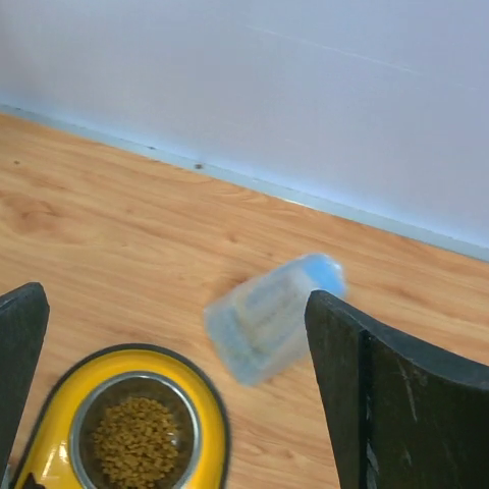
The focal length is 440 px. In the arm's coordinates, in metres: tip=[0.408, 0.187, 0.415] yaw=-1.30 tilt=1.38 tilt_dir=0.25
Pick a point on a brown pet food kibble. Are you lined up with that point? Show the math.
Brown pet food kibble: at (137, 430)
Spot straight below the gripper: (158, 424)
Error right in the image ≈ -0.022 m
Error up in the image ≈ -0.006 m
Image right, in the arm's axes = (cos(yaw), sin(yaw)) = (cos(-1.30), sin(-1.30)) = (0.267, -0.964)
Image up, in the arm's axes = (-sin(yaw), cos(yaw)) = (0.964, 0.267)
Move = error right × image right + error up × image up = -0.022 × (0.267, -0.964) + (-0.006) × (0.964, 0.267) = (-0.012, 0.020) m
Goal = tip + move = (0.408, 0.187) + (-0.012, 0.020) = (0.396, 0.207) m
Length of the move = √((-0.012)² + 0.020²) = 0.023 m
Lined up (within 0.02 m)? 0.023 ≥ 0.02, so no
